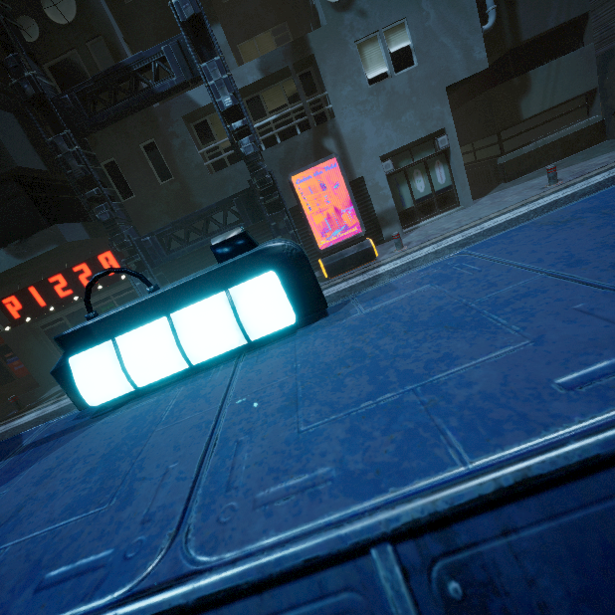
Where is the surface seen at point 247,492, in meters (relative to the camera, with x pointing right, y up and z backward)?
(-0.13, -0.41, -0.71)

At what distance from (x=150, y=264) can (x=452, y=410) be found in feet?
35.1

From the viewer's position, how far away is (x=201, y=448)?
934 millimetres

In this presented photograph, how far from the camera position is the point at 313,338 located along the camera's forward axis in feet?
4.37

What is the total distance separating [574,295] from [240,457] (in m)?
1.01

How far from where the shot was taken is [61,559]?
75cm

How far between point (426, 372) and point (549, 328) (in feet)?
1.05

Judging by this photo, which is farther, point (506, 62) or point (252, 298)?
point (506, 62)

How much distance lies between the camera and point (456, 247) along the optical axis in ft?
27.0

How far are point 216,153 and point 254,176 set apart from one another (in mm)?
3715

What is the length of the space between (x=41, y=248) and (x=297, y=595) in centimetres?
1088

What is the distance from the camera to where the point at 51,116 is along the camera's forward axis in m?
8.76

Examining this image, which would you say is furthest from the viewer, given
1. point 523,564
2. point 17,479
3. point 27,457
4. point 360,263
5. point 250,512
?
point 360,263

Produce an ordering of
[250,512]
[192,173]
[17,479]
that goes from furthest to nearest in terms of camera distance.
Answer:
[192,173], [17,479], [250,512]

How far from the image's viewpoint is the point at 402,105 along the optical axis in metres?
10.6

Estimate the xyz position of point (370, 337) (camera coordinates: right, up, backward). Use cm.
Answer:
(23, -11, -113)

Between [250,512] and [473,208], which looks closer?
[250,512]

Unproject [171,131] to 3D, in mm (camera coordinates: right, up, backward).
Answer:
(-4457, 5762, -10520)

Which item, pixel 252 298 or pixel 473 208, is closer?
pixel 252 298

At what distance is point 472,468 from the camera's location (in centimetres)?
55

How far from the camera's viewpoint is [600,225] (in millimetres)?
1209

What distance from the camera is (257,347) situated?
4.95ft

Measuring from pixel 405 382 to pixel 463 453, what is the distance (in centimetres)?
26
